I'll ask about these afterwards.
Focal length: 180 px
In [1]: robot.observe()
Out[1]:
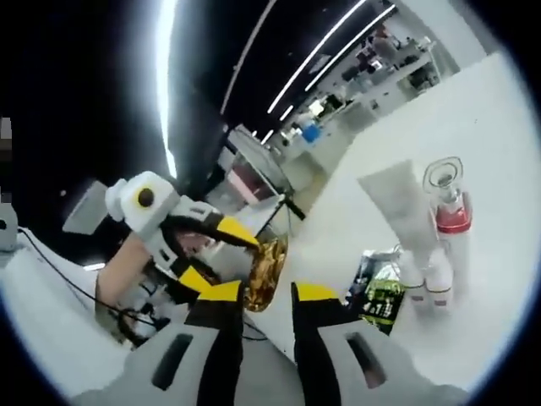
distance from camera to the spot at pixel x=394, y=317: 0.16 metres
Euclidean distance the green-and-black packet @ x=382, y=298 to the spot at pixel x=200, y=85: 3.25 metres
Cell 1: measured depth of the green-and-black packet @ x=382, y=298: 0.20 metres
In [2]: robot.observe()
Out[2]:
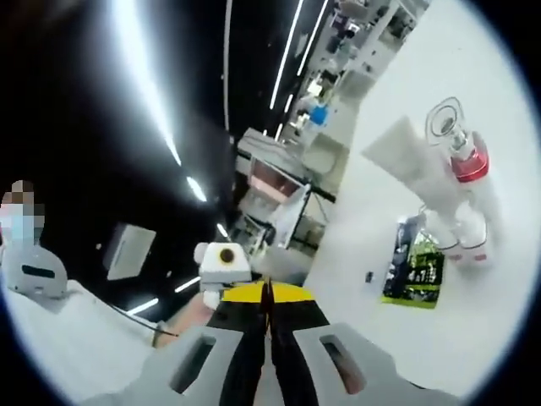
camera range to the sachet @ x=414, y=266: 0.19 metres
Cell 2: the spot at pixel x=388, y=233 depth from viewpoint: 0.30 metres
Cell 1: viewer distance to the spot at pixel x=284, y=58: 3.03 metres
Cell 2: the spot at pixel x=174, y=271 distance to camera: 4.27 metres
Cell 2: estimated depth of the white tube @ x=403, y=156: 0.11 metres
